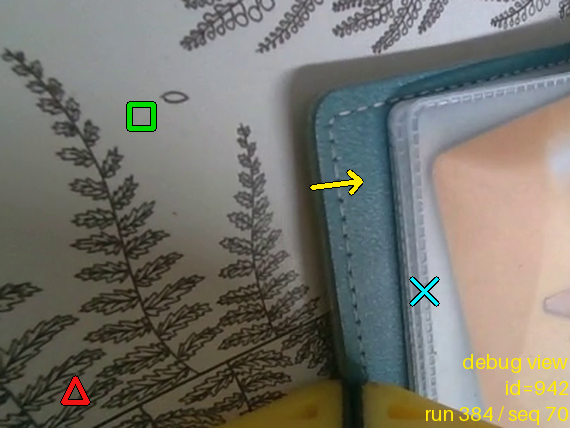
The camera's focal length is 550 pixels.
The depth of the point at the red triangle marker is 75 millimetres.
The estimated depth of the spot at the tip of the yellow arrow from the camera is 81 millimetres.
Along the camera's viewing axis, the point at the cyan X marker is 88 millimetres out.
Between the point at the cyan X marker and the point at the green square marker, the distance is 50 millimetres.
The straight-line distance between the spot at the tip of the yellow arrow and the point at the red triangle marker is 48 millimetres.
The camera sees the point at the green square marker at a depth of 71 millimetres.
